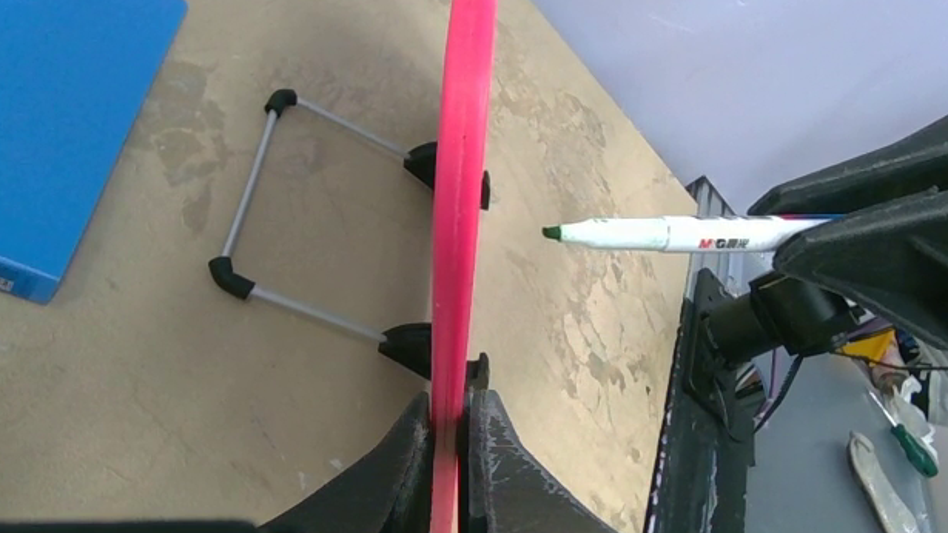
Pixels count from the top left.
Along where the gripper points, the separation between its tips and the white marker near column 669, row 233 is 4.9 centimeters.
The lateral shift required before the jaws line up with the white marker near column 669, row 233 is 5.4 centimeters to the right.
